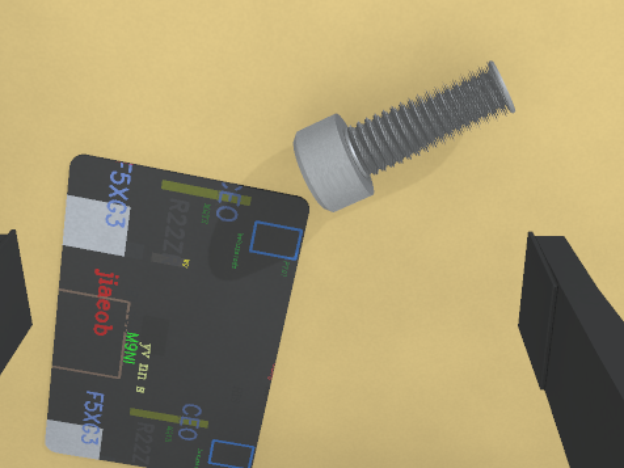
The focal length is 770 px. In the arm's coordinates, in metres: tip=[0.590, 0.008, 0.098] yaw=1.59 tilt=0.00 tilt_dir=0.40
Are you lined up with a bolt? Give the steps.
Bolt: pixel (391, 136)
Where the gripper would land: (294, 149)
Gap right in the picture ≈ 0.020 m
Gap up in the picture ≈ 0.003 m
Picture right, in the arm's axes = (cos(yaw), sin(yaw)) = (cos(1.59), sin(1.59)) = (-0.019, 1.000)
Picture up, in the arm's axes = (-sin(yaw), cos(yaw)) = (-1.000, -0.019)
Move = gap right × picture right + gap up × picture up = 0.020 × (-0.019, 1.000) + 0.003 × (-1.000, -0.019) = (-0.003, 0.020) m
Target = tip + move = (0.590, 0.008) + (-0.003, 0.020) = (0.587, 0.028) m
Length of the move = √((-0.003)² + 0.020²) = 0.02022 m
Lined up (within 0.02 m)? 0.02022 ≥ 0.02, so no
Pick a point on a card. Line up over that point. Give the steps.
Card: pixel (168, 315)
Where the gripper would land: (294, 149)
Gap right in the picture ≈ -0.032 m
Gap up in the picture ≈ -0.048 m
Picture right, in the arm's axes = (cos(yaw), sin(yaw)) = (cos(1.59), sin(1.59)) = (-0.019, 1.000)
Picture up, in the arm's axes = (-sin(yaw), cos(yaw)) = (-1.000, -0.019)
Move = gap right × picture right + gap up × picture up = -0.032 × (-0.019, 1.000) + (-0.048) × (-1.000, -0.019) = (0.049, -0.031) m
Target = tip + move = (0.590, 0.008) + (0.049, -0.031) = (0.639, -0.023) m
Length of the move = √(0.049² + (-0.031)²) = 0.058 m
Lined up before moving (within 0.02 m)? 0.058 ≥ 0.02, so no
